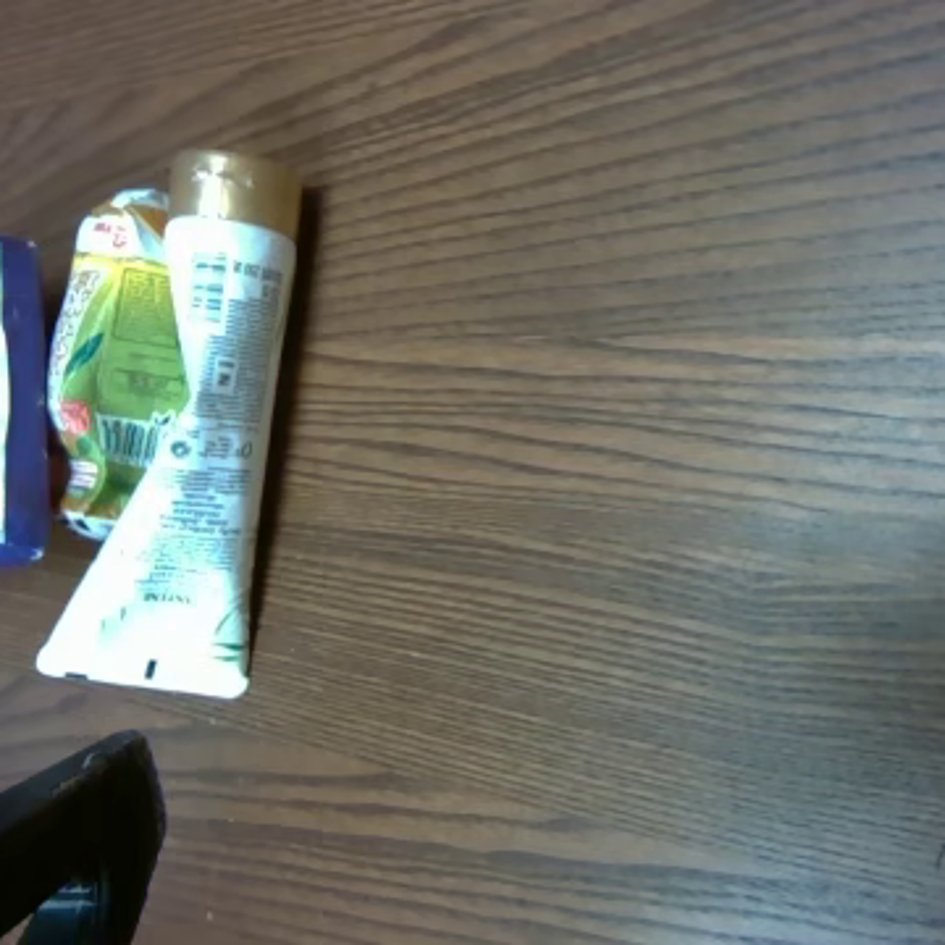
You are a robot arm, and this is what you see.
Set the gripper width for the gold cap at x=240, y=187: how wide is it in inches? Close to 0.9 inches.
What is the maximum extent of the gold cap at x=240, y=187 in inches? Around 1.8 inches long.
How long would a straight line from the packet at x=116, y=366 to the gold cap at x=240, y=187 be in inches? roughly 3.6 inches
